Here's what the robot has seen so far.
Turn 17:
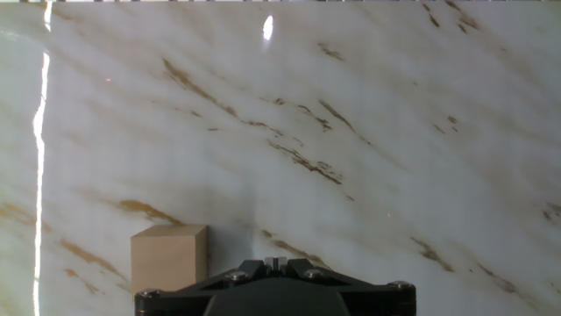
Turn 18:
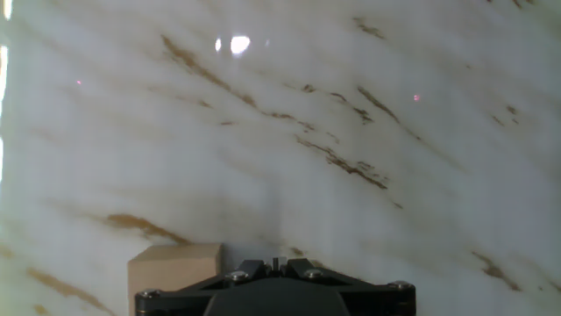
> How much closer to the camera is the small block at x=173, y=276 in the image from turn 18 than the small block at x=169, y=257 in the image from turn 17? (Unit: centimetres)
9.0 cm.
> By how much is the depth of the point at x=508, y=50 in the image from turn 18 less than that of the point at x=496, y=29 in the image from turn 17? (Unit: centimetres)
6.3 cm.
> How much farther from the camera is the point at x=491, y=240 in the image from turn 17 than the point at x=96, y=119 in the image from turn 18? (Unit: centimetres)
9.1 cm.
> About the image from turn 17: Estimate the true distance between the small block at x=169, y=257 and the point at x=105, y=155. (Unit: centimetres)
13.7 cm.
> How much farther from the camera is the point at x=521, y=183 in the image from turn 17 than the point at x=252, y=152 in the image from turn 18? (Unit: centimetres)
8.3 cm.
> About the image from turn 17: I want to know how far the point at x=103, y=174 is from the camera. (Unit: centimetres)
41.1 cm.
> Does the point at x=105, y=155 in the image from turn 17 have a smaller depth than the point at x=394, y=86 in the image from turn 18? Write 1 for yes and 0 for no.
0
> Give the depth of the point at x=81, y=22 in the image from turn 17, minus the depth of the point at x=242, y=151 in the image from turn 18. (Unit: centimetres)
8.7 cm.
